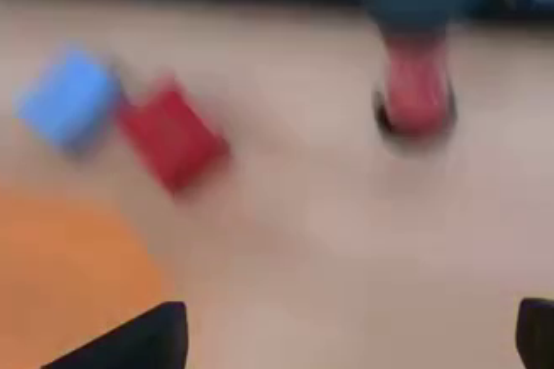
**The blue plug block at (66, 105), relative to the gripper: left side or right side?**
Left.

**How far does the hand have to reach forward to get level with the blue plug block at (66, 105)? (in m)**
0.247 m.

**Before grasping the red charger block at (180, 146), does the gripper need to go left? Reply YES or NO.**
YES.

